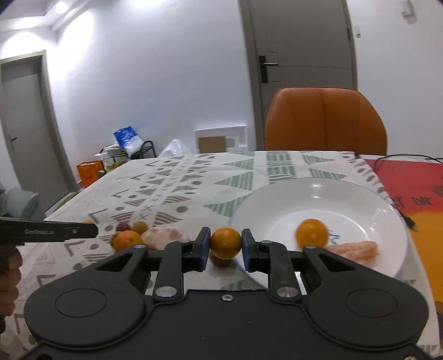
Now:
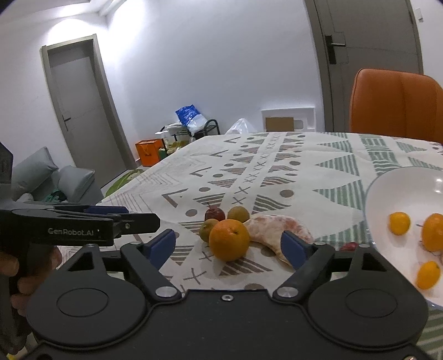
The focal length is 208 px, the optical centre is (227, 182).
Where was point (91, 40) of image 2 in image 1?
[41, 56]
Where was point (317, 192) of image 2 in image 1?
[207, 207]
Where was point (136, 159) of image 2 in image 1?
[77, 181]
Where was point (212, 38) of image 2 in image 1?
[151, 60]
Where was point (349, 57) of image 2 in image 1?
[281, 75]
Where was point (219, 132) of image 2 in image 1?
[153, 153]
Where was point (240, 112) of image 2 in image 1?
[176, 132]
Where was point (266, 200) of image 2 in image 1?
[164, 216]
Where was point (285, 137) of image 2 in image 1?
[196, 159]
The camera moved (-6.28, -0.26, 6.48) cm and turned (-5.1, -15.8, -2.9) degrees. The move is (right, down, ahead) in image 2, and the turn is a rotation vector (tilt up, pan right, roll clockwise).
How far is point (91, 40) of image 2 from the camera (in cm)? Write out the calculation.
Match in image 1: (41, 56)
Lens distortion: too large to triangulate
Depth by eye ≈ 178.7 cm
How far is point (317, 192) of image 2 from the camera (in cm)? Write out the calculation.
Match in image 1: (207, 207)
Lens distortion: too large to triangulate
Depth by eye ≈ 25.9 cm
